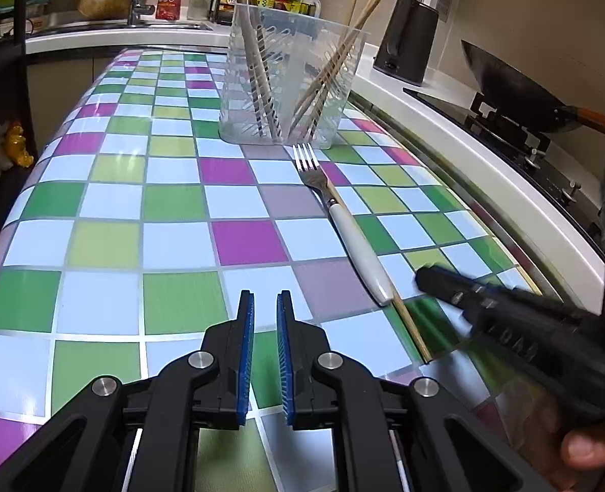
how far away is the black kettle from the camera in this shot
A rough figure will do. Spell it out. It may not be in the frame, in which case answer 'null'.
Six hundred seventy-three millimetres
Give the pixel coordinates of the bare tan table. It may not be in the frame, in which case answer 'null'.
null
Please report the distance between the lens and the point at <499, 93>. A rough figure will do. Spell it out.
Four hundred ninety-one millimetres
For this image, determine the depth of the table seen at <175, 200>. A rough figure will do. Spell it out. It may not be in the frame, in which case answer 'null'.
Two hundred thirty-one millimetres
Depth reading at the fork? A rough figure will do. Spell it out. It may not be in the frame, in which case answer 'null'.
Two hundred fifty-eight millimetres
